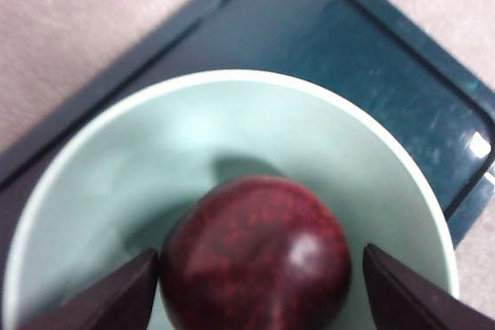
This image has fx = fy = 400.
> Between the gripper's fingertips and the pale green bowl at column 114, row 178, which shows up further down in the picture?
The gripper's fingertips.
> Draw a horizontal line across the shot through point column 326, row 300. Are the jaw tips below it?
No.
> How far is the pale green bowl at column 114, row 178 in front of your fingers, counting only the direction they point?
18 millimetres.
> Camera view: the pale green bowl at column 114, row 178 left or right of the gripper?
Left.
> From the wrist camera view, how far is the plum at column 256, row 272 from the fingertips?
26 millimetres.
